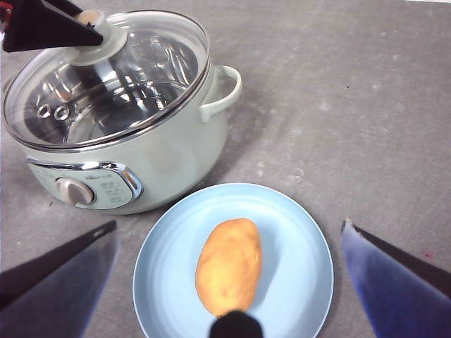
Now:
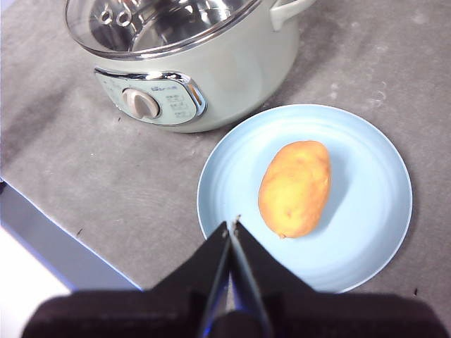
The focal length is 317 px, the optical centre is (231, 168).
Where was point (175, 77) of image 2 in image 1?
[110, 166]
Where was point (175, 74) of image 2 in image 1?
[111, 164]
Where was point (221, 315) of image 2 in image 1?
on the gripper
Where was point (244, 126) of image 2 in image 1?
[180, 206]
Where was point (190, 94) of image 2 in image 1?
[125, 181]
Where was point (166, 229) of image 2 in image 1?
[100, 322]
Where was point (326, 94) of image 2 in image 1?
[254, 172]
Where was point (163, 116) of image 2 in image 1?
[97, 201]
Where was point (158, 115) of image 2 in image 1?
[92, 201]
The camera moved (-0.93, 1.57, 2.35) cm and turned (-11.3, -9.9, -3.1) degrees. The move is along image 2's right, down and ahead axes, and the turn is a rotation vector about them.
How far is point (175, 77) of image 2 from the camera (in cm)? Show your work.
Same point in image 1: (110, 166)
Lens distortion: small
Corrected for the turn = (110, 166) rotated by (11.3, 9.9, 3.1) degrees = (170, 99)
Shift in y = 99 − 77 = 22 px
Pixels from centre = 99 − 168 = -69 px
Depth = (focal length × move down − pixels from centre × move ahead) / shift = (317 × 1.57 − (-69) × 2.35) / 22 = (497.69 − (-162.15)) / 22 = 659.84 / 22 = 30.0 cm
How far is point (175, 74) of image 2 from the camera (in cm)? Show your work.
Same point in image 1: (111, 164)
Lens distortion: small
Corrected for the turn = (111, 164) rotated by (11.3, 9.9, 3.1) degrees = (170, 97)
Shift in y = 97 − 74 = 23 px
Pixels from centre = 97 − 168 = -71 px
Depth = (focal length × move down − pixels from centre × move ahead) / shift = (317 × 1.57 − (-71) × 2.35) / 23 = (497.69 − (-166.85)) / 23 = 664.54 / 23 = 28.9 cm
